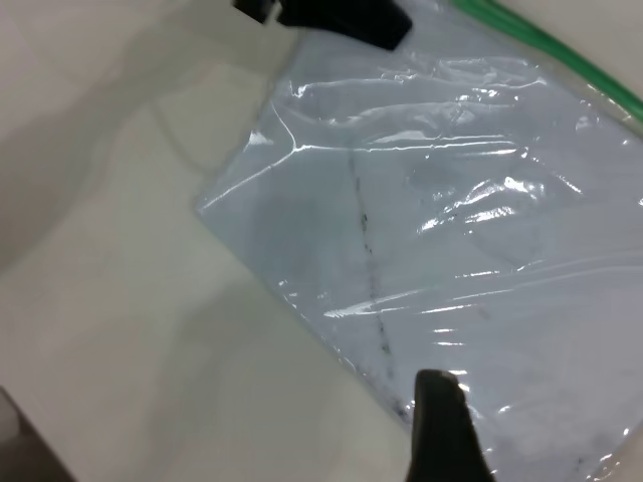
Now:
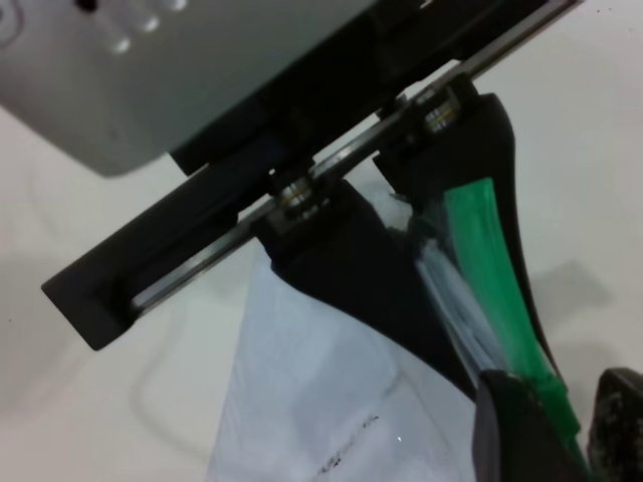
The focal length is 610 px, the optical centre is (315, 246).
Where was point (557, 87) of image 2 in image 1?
out of view
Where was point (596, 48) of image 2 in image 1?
out of view
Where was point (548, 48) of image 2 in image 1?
out of view
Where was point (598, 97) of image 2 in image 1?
out of view
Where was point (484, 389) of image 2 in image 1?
on the gripper
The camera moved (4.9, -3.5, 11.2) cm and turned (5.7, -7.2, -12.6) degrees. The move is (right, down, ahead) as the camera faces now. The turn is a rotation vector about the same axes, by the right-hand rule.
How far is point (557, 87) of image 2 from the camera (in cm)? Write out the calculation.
In image 1: out of view, so can't triangulate
Depth ≈ 34.3 cm
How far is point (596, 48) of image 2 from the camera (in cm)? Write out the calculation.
In image 1: out of view, so can't triangulate
Depth ≈ 34.8 cm
